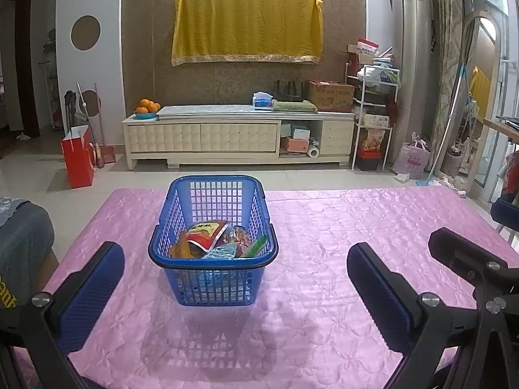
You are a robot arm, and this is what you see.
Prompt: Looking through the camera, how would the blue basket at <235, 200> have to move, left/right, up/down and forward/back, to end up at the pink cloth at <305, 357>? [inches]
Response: 3.5 to the right, 7.1 down, 10.4 back

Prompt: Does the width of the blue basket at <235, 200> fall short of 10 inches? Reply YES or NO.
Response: YES.

